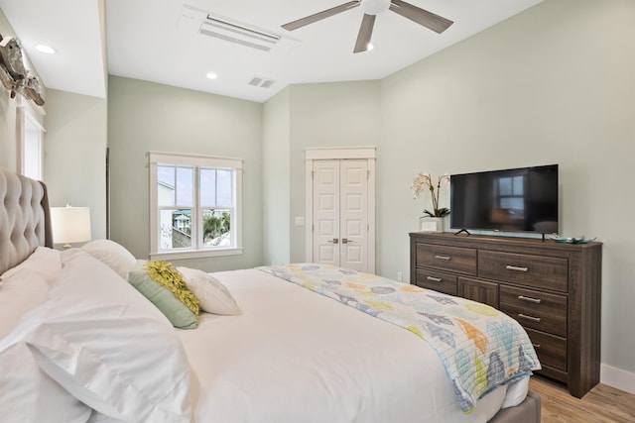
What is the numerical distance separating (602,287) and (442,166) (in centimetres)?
176

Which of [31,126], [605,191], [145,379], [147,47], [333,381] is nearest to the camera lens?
[145,379]

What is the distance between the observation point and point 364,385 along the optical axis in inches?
44.2

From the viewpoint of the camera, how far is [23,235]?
5.76 feet

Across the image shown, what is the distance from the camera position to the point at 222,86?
4.64 m

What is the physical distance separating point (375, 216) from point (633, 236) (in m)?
2.53

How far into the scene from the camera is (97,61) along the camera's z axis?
269cm

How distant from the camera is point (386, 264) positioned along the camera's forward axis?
4.35 metres

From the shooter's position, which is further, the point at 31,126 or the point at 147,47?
the point at 147,47

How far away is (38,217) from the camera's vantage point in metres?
2.10

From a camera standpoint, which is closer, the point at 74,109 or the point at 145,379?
the point at 145,379

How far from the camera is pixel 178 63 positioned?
3.93m

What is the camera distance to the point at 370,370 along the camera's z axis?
1.17m

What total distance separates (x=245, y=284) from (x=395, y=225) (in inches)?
94.4

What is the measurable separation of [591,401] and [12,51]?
13.7 feet

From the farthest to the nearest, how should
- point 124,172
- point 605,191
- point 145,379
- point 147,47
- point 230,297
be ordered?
point 124,172, point 147,47, point 605,191, point 230,297, point 145,379

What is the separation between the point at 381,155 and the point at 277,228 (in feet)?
5.95

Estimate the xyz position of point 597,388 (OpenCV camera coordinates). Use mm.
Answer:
(2026, 1284, 2402)

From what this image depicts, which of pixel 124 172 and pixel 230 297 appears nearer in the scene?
pixel 230 297

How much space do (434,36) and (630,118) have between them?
1843mm

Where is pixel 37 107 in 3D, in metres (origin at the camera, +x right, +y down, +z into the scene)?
(-2.41, -0.90, 2.86)

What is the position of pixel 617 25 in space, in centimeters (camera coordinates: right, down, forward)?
(219, -136, 242)

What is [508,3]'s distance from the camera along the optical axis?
2848mm
